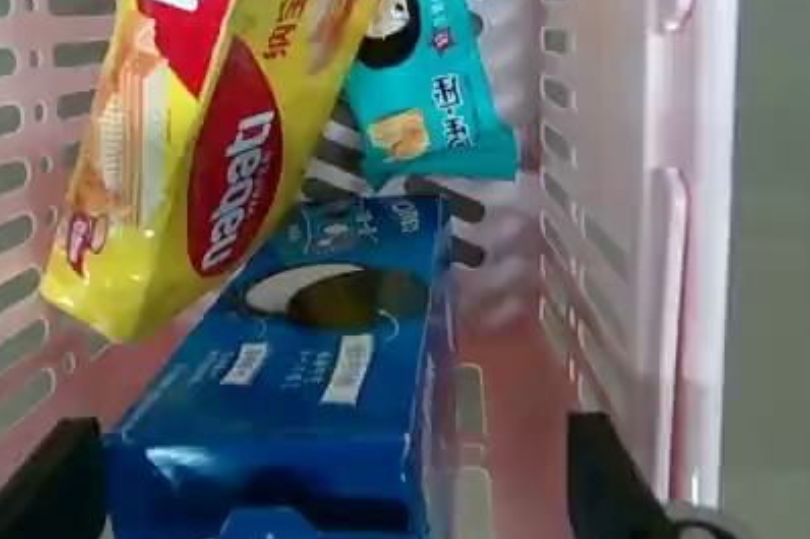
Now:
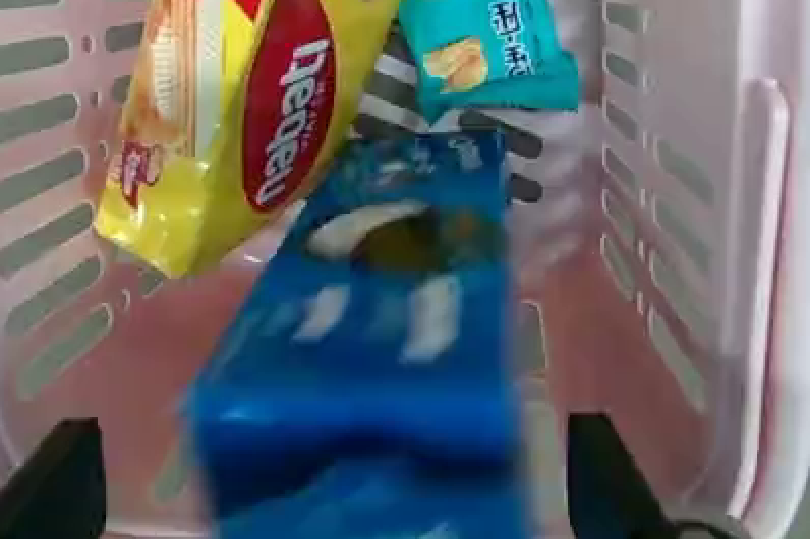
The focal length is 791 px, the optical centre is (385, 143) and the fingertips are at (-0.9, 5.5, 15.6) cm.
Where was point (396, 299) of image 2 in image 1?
[323, 350]
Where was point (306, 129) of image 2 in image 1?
[252, 196]
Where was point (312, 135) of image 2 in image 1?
[258, 201]
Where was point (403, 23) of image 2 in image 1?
[350, 93]
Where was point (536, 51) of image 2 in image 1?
[475, 124]
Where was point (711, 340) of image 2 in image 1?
[628, 411]
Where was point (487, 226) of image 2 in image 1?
[419, 285]
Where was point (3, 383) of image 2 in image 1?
out of view
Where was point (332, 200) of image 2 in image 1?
[274, 258]
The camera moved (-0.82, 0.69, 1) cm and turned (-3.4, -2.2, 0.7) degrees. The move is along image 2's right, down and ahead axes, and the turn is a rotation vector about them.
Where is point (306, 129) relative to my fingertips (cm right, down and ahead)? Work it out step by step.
Same point in image 1: (252, 196)
Lens distortion: small
Corrected for the turn = (252, 196) rotated by (3.4, 2.2, -0.7) degrees = (284, 150)
Disparity in x = 284 − 306 = -22 px
Pixels from centre = 284 − 385 = -101 px
Depth = (focal length × move right − pixels from centre × move ahead) / disparity = (791 × (-0.82) − (-101) × 1) / (-22) = (-648.62 − (-101)) / (-22) = -547.62 / (-22) = 24.9 cm
Right of the camera = (x − centre x) × depth / focal length = (306 − 385) × 24.9 / 791 = -2.5 cm
Down from the camera = (y − centre y) × depth / focal length = (129 − 143) × 24.9 / 791 = -0.4 cm
From the fingertips = (right, down, depth) − fingertips = (-2.5, -0.4, 24.9) − (-0.9, 5.5, 15.6) = (-1.6, -5.9, 9.3) cm
Between the fingers? no
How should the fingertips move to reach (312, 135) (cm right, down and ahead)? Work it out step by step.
Same point in image 1: (258, 201)
Lens distortion: small
Corrected for the turn = (258, 201) rotated by (3.4, 2.2, -0.7) degrees = (290, 155)
Disparity in x = 290 − 312 = -22 px
Pixels from centre = 290 − 385 = -95 px
Depth = (focal length × move right − pixels from centre × move ahead) / disparity = (791 × (-0.82) − (-95) × 1) / (-22) = (-648.62 − (-95)) / (-22) = -553.62 / (-22) = 25.2 cm
Right of the camera = (x − centre x) × depth / focal length = (312 − 385) × 25.2 / 791 = -2.3 cm
Down from the camera = (y − centre y) × depth / focal length = (135 − 143) × 25.2 / 791 = -0.3 cm
From the fingertips = (right, down, depth) − fingertips = (-2.3, -0.3, 25.2) − (-0.9, 5.5, 15.6) = (-1.4, -5.8, 9.6) cm
Between the fingers? no
